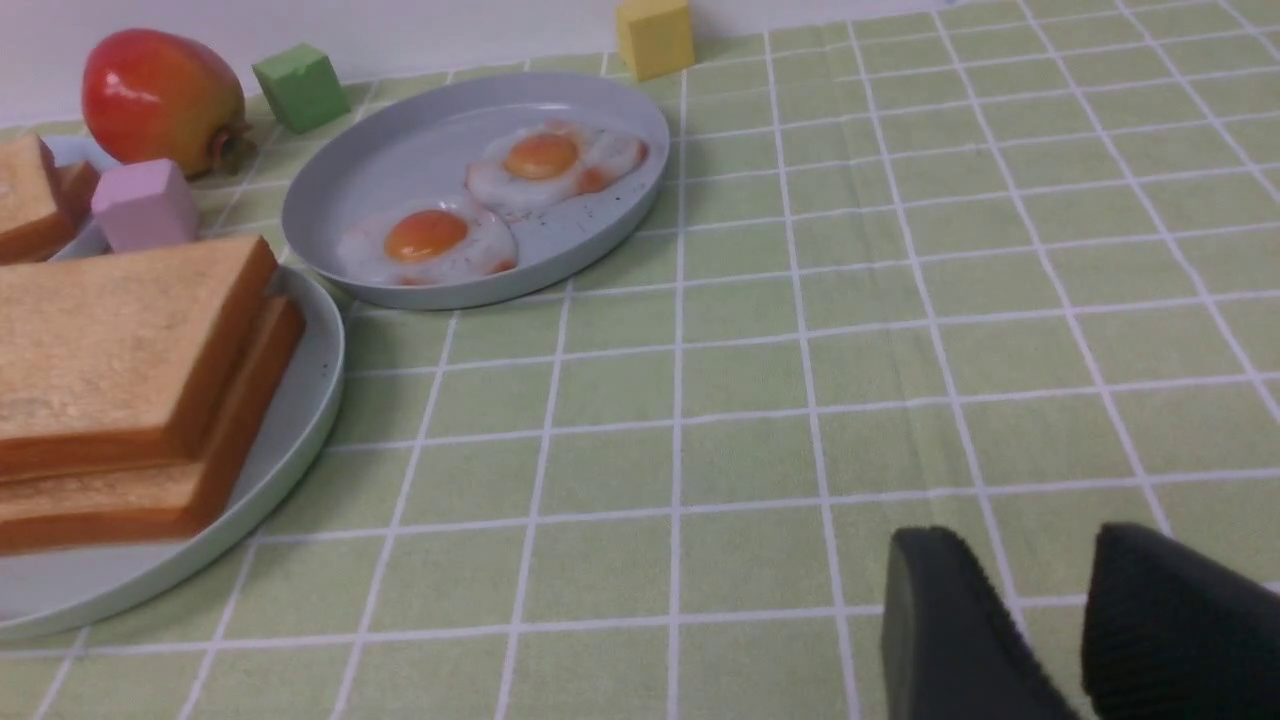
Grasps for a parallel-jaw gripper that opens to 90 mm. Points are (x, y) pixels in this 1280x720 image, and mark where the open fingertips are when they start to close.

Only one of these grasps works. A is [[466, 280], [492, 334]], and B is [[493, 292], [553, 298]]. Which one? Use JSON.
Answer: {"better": "A", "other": "slips"}

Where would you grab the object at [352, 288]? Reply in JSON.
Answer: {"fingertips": [[476, 273], [484, 341]]}

